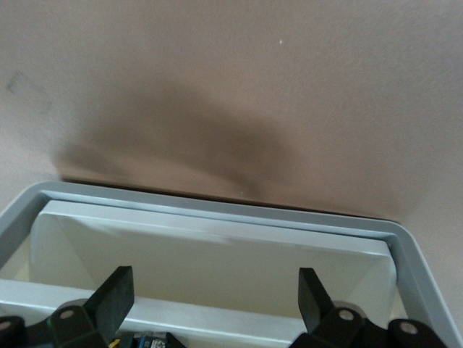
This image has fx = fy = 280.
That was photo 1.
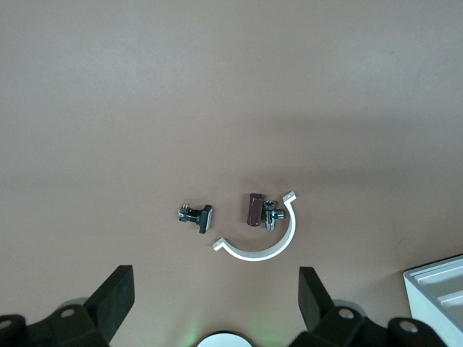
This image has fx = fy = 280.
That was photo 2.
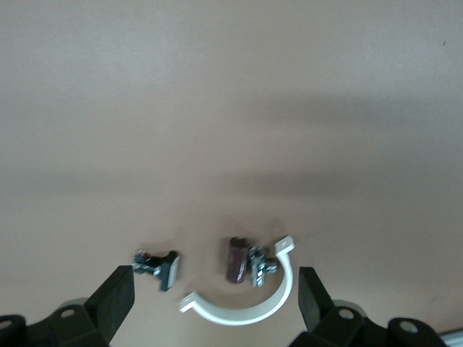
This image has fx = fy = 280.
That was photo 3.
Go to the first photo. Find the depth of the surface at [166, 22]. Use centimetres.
13.2 cm.
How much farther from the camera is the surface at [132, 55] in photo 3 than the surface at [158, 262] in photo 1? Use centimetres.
9.6 cm.
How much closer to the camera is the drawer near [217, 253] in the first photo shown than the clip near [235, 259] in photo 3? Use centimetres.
17.8 cm.
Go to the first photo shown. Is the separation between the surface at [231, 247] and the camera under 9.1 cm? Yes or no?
No.
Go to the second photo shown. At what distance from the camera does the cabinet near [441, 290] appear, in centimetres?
59.2 cm.
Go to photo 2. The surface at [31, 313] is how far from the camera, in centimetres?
63.8 cm.
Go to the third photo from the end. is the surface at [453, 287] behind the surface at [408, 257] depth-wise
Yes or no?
Yes.
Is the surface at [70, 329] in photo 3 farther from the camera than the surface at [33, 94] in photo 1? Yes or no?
No.
